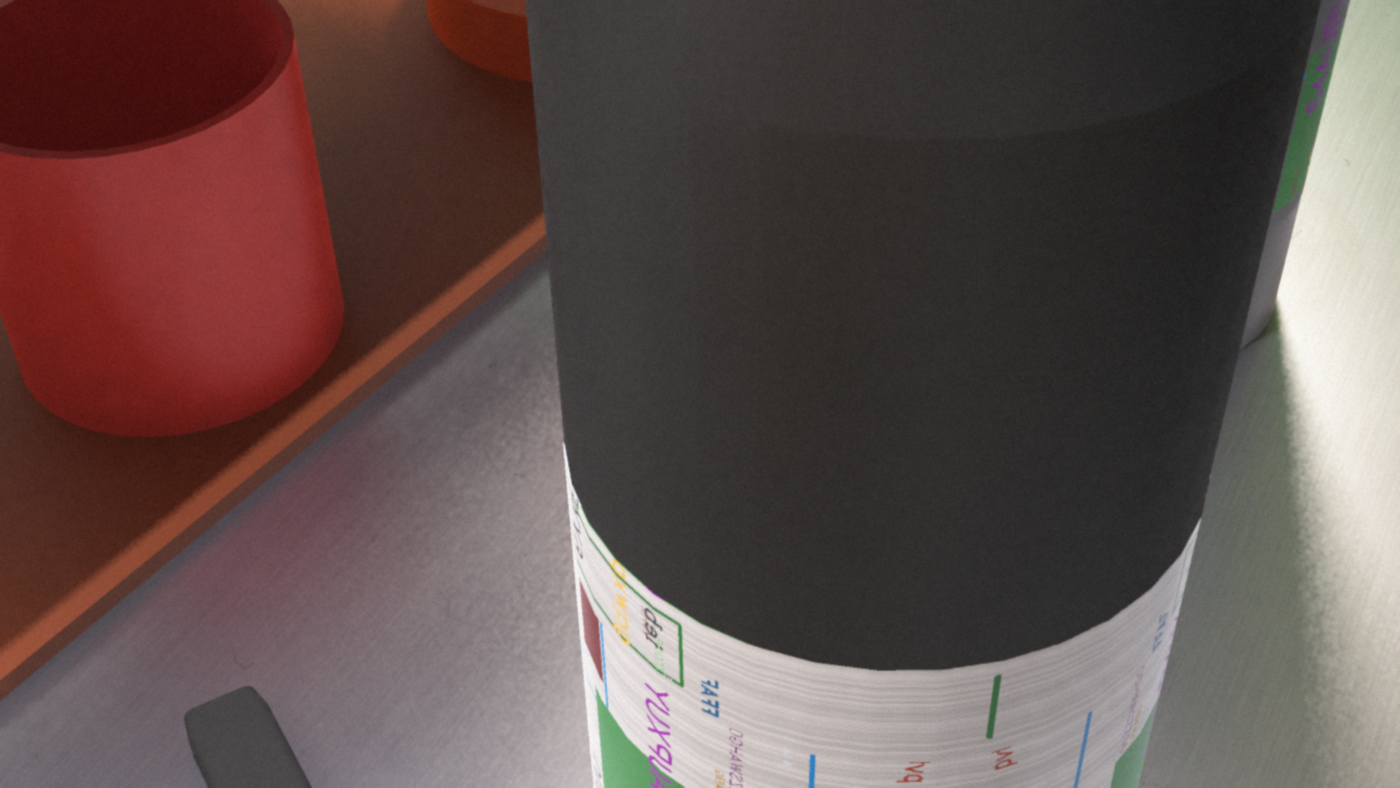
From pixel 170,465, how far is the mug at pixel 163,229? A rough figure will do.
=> ~65 mm.
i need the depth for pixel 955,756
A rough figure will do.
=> ~239 mm.
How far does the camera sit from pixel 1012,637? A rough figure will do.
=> ~226 mm.
